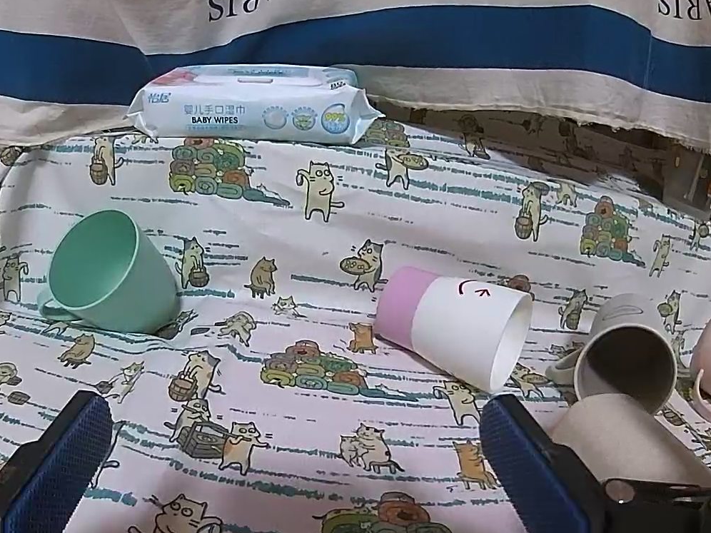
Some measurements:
Prompt: If the gripper were lined up over the pink-and-white cup at pixel 463,325 but meant to reach the green cup at pixel 125,285, which way should it shift in the image, right or left?
Response: left

Prompt: Suppose the pink-and-white cup at pixel 463,325 stays put and the green cup at pixel 125,285 gets nudged toward it. Seen from the camera, does the green cup at pixel 125,285 slide left or right?
Response: right

